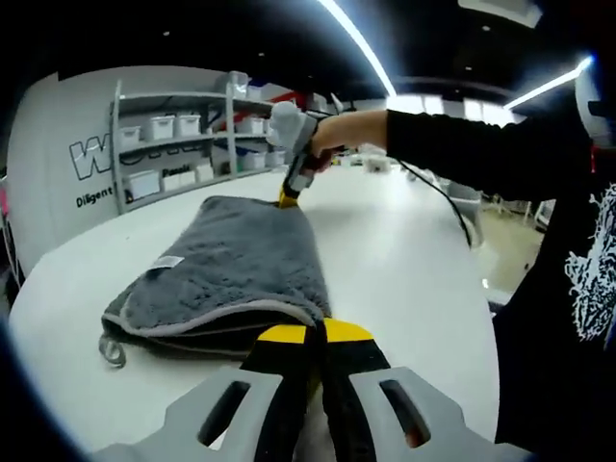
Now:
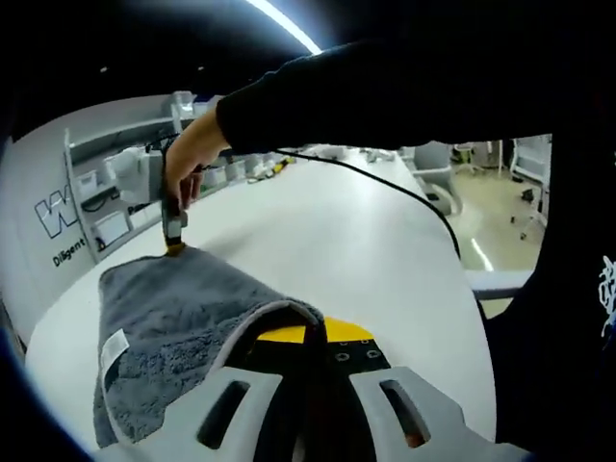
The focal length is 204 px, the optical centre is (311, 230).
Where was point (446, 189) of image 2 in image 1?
[472, 221]
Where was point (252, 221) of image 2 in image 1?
[308, 204]
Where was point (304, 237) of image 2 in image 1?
[359, 222]
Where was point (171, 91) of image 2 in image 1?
[229, 70]
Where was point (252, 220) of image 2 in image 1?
[308, 203]
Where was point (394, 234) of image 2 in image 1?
[428, 233]
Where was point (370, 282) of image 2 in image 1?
[411, 256]
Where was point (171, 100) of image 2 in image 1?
[227, 78]
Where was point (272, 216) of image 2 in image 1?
[326, 203]
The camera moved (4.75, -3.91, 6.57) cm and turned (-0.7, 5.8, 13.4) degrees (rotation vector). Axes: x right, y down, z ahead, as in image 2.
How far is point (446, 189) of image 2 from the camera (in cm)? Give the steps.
Match in image 1: (472, 221)
Lens distortion: too large to triangulate
Estimated depth ≈ 74.6 cm
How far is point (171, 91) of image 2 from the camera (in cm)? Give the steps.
Match in image 1: (229, 70)
Lens distortion: too large to triangulate
Estimated depth ≈ 214.3 cm
